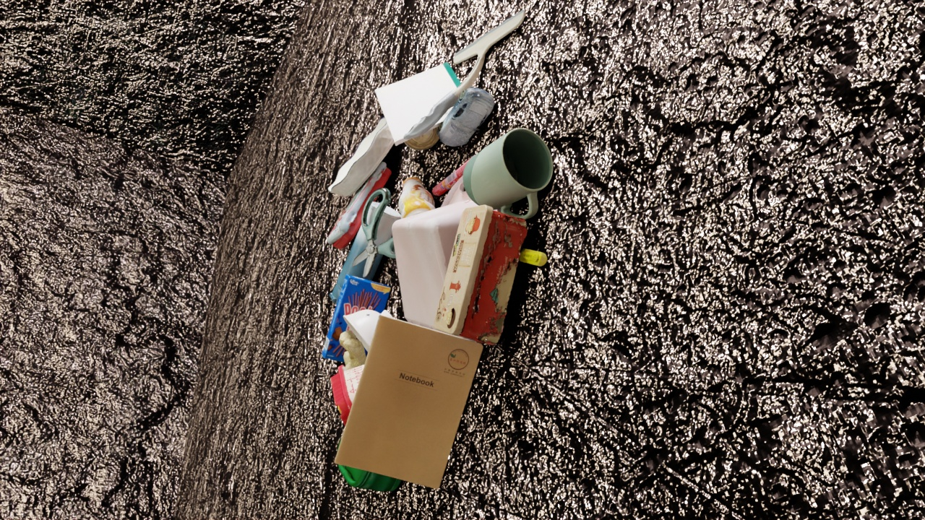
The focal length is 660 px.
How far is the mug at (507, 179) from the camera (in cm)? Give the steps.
Edge pixels: (527, 128), (492, 207)
Actual size parallel to the image plane ≈ 11.5 cm
Apparent size = √((527 − 492)² + (207 − 128)²) = 86 px
Depth = focal length × actual size ÷ apparent size = 660 × 11.5 ÷ 86 = 88.3 cm
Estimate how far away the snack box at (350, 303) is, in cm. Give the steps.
Edge pixels: (368, 279), (342, 361)
Actual size parallel to the image plane ≈ 15.9 cm
Apparent size = √((368 − 342)² + (361 − 279)²) = 86 px
Depth = focal length × actual size ÷ apparent size = 660 × 15.9 ÷ 86 = 122.0 cm
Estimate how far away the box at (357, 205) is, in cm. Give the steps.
Edge pixels: (384, 162), (335, 247)
Actual size parallel to the image plane ≈ 19.9 cm
Apparent size = √((384 − 335)² + (247 − 162)²) = 98 px
Depth = focal length × actual size ÷ apparent size = 660 × 19.9 ÷ 98 = 134.0 cm
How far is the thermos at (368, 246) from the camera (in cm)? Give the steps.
Edge pixels: (378, 196), (335, 300)
Actual size parallel to the image plane ≈ 22.0 cm
Apparent size = √((378 − 335)² + (300 − 196)²) = 113 px
Depth = focal length × actual size ÷ apparent size = 660 × 22.0 ÷ 113 = 128.5 cm
